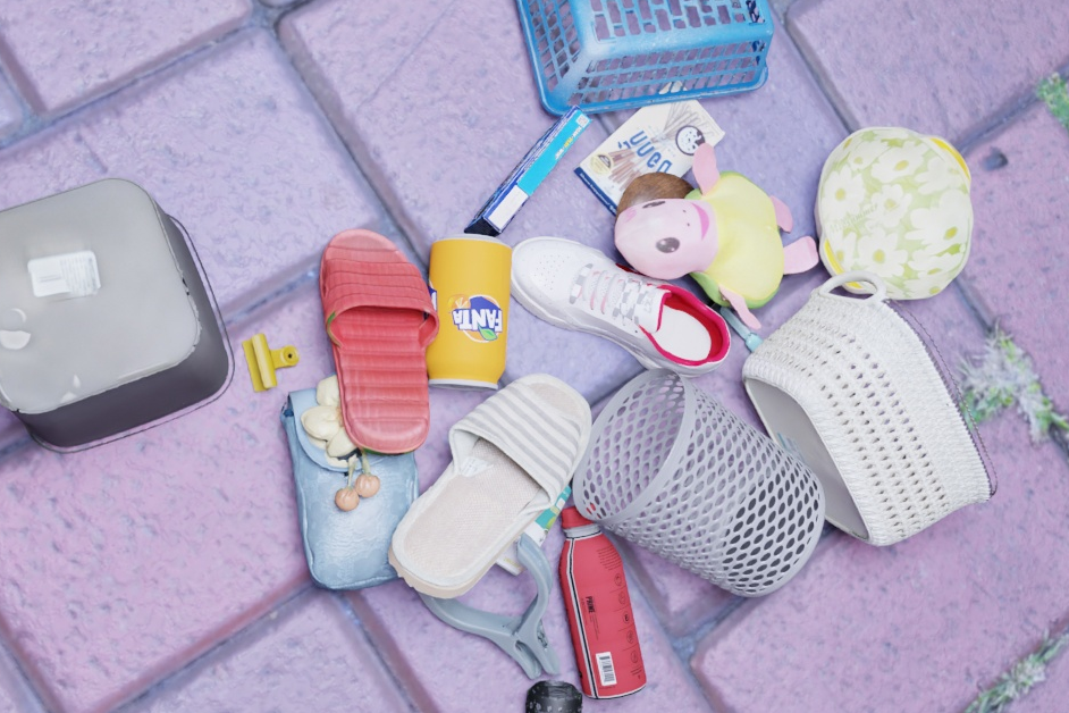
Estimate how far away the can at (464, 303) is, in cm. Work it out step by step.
Edges: (472, 234), (464, 387)
Physical span across the view ≈ 14.6 cm
Span in pixels = √((472 - 464)² + (387 - 234)²) = 153 px
Focal length ≈ 1040 px
Distance = focal length · physical span / span in pixels = 1040 · 14.6 / 153 = 99.2 cm
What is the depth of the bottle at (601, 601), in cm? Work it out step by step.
Edges: (573, 505), (612, 697)
Physical span across the view ≈ 18.8 cm
Span in pixels = √((612 - 573)² + (697 - 505)²) = 196 px
Distance = focal length · physical span / span in pixels = 1040 · 18.8 / 196 = 99.8 cm
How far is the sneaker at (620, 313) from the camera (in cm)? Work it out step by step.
Edges: (512, 258), (726, 355)
Physical span across the view ≈ 23.0 cm
Span in pixels = √((726 - 512)² + (355 - 258)²) = 235 px
Distance = focal length · physical span / span in pixels = 1040 · 23.0 / 235 = 101.8 cm
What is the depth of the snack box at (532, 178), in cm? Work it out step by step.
Edges: (580, 109), (477, 234)
Physical span across the view ≈ 16.0 cm
Span in pixels = √((580 - 477)² + (234 - 109)²) = 162 px
Distance = focal length · physical span / span in pixels = 1040 · 16.0 / 162 = 102.7 cm
